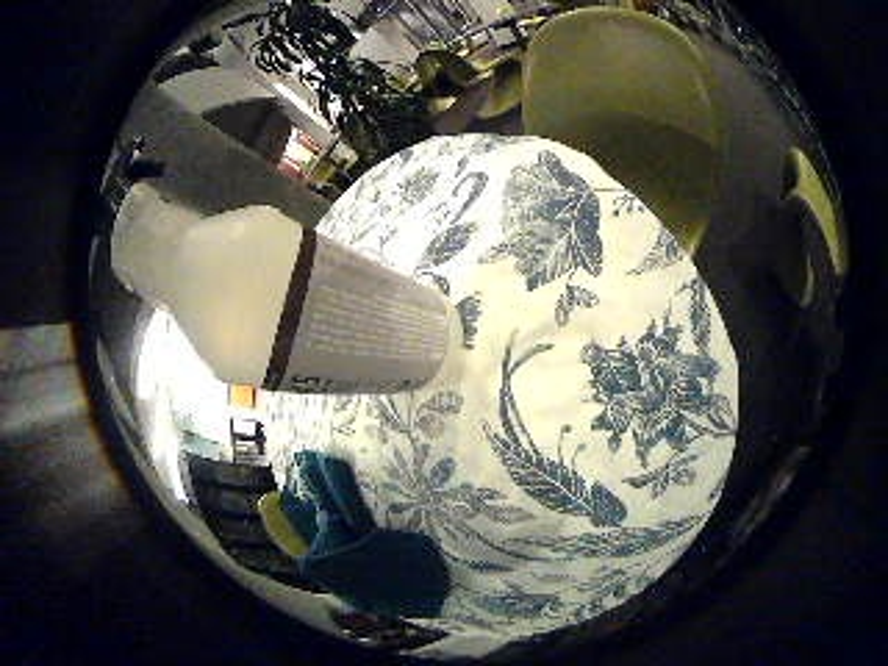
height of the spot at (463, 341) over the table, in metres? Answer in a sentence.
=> It's 0.000 metres up.
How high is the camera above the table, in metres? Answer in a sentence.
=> The camera is at 0.128 metres.
